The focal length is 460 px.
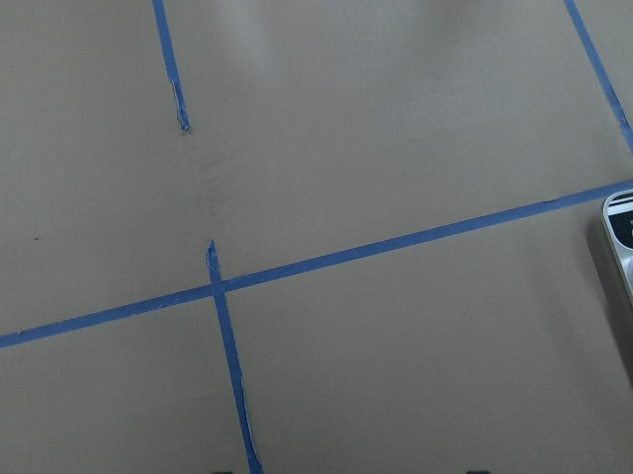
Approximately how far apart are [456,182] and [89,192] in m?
0.330

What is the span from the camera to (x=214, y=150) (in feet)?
1.379

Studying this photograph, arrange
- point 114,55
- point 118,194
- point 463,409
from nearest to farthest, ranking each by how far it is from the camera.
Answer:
point 463,409, point 118,194, point 114,55

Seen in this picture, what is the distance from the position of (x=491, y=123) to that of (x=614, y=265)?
0.543ft

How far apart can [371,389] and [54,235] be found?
0.303 metres

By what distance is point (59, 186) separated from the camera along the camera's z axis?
41.2 centimetres

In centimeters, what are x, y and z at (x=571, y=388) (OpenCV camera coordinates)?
(21.0, 12.3, 37.9)

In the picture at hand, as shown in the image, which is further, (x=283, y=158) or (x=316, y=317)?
(x=283, y=158)

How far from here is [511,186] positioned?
1.367 ft

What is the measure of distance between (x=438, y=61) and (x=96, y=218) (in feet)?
1.145

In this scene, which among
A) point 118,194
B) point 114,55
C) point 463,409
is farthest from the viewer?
point 114,55

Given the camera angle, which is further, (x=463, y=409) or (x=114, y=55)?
(x=114, y=55)

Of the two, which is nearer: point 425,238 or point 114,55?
point 425,238

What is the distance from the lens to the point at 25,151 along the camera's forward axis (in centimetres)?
41.8

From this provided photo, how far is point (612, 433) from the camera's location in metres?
0.372

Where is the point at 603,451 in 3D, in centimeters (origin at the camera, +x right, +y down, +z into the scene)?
(23.2, 17.2, 36.9)

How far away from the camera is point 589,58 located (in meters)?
0.444

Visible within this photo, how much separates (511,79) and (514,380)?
0.277 m

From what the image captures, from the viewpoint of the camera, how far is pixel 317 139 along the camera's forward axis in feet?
1.391

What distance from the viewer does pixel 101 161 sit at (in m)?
0.417

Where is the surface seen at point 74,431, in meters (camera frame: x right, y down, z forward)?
(-0.195, 0.154, 0.368)

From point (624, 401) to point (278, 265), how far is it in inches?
12.17

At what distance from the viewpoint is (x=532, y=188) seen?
41.6cm
